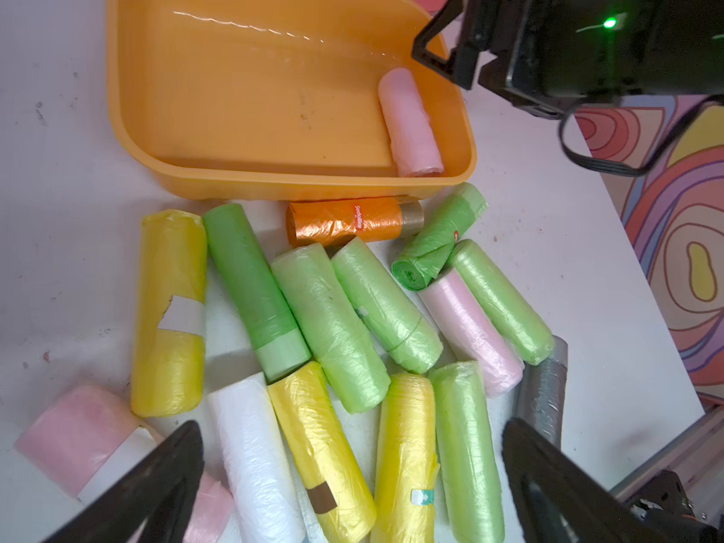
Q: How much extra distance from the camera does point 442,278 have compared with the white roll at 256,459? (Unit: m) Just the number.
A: 0.104
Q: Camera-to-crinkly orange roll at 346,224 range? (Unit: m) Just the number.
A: 0.300
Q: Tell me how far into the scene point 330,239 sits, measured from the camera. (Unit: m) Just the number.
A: 0.296
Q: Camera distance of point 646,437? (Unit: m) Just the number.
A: 0.441
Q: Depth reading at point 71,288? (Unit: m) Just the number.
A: 0.232
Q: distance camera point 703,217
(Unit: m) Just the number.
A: 0.518
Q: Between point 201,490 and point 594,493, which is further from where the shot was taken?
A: point 201,490
